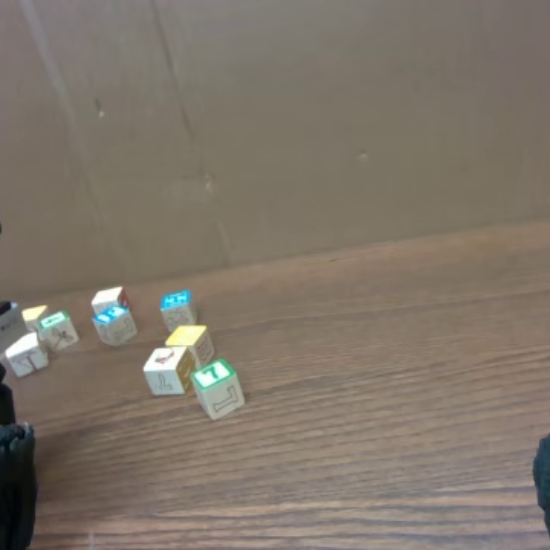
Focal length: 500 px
fingertip distance (the pale wooden cube located at (x=170, y=365)): 0.341 m.
tool tip to the teal-sided cube located at (x=176, y=303) along axis: 0.383 m.
the teal-sided cube located at (x=176, y=303) left-right relation to gripper: Left.
